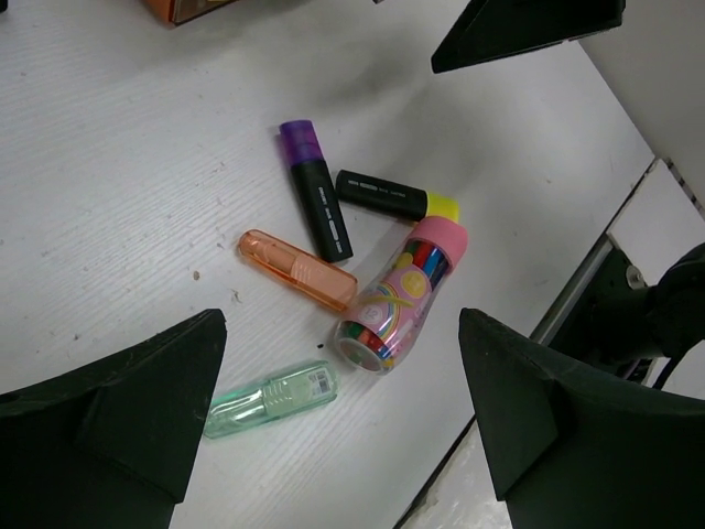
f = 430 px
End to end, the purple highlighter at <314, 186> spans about 10.6cm.
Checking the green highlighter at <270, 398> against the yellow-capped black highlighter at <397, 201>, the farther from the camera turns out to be the yellow-capped black highlighter.
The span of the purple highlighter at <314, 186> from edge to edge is 2.4cm.
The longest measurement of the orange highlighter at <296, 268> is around 8.4cm.
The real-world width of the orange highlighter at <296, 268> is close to 2.4cm.
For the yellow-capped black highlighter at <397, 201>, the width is 2.6cm.
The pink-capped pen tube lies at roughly 28.0cm from the camera.
